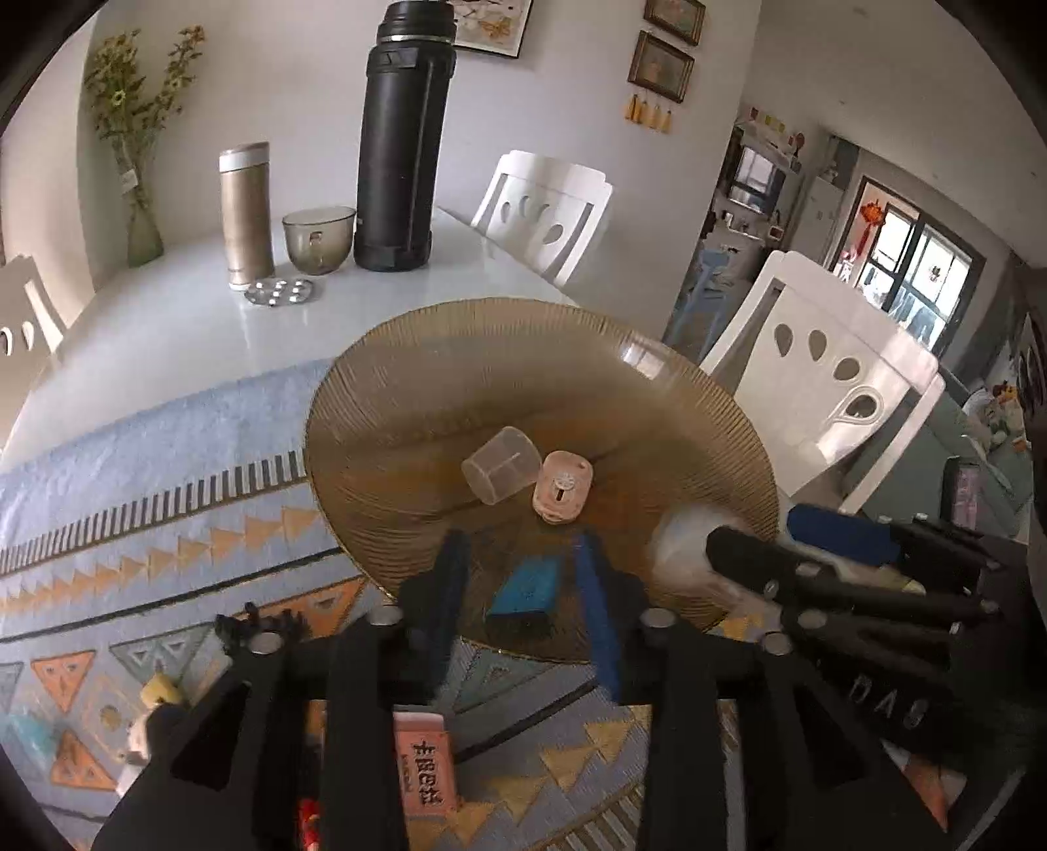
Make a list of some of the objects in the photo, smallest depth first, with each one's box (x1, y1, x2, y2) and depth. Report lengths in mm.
1. clear plastic cup: [461, 426, 542, 505], 234 mm
2. brown glass plate: [305, 299, 778, 662], 244 mm
3. gold tumbler: [219, 142, 274, 291], 313 mm
4. pill blister pack: [244, 278, 313, 307], 405 mm
5. white wooden chair: [701, 251, 945, 514], 484 mm
6. white wooden chair: [472, 151, 613, 287], 678 mm

